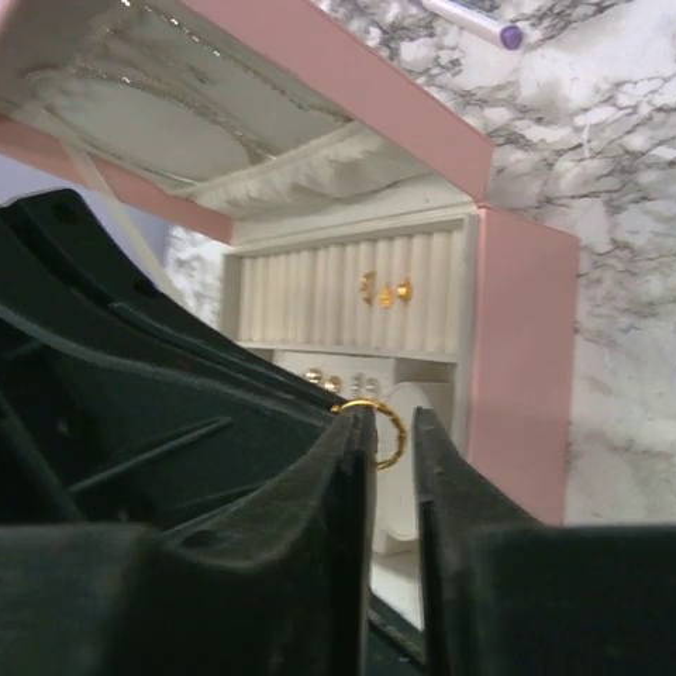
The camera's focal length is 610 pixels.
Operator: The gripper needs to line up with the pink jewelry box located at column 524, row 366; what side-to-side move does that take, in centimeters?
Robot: Right: 5.7 cm.
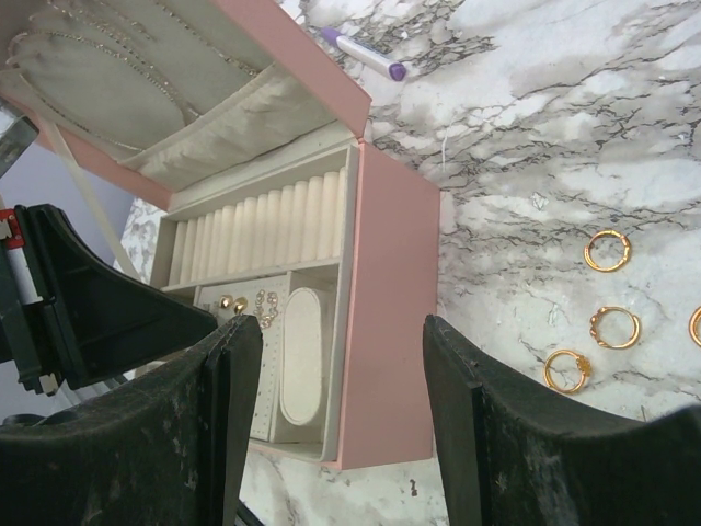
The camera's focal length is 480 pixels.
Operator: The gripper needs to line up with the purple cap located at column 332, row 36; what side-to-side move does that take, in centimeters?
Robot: Left: 1.6 cm.
